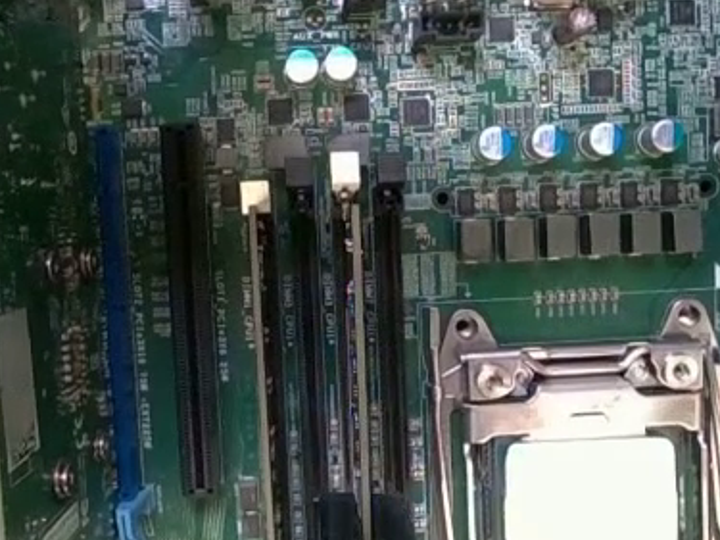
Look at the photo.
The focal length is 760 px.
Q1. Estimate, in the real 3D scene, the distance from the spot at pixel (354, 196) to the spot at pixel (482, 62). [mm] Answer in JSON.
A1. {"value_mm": 48}

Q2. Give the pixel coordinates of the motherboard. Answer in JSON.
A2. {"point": [576, 29]}

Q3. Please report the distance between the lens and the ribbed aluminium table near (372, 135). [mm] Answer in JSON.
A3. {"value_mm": null}

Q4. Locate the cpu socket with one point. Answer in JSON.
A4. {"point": [594, 471]}

